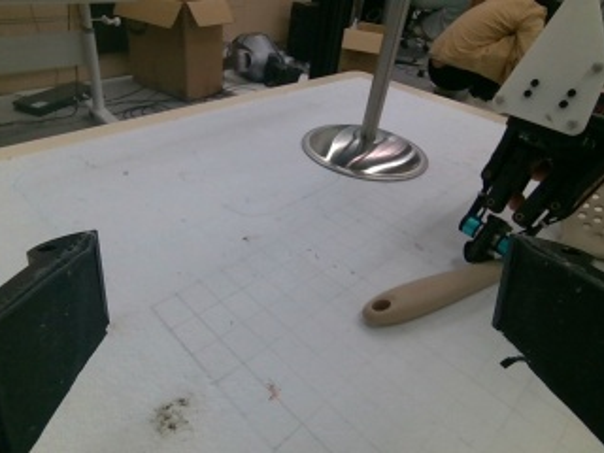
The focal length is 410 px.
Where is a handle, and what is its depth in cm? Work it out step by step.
Location: (421, 297)
Edges: (428, 278), (438, 308)
Size in pixels = √((438 - 428)² + (308 - 278)²) = 32 px
Physical size ≈ 2.1 cm
Distance = focal length · physical size / size in pixels = 410 · 2.1 / 32 = 26.9 cm
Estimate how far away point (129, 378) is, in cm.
22.5
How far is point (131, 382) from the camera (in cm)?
22.4
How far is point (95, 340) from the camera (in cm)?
8.6
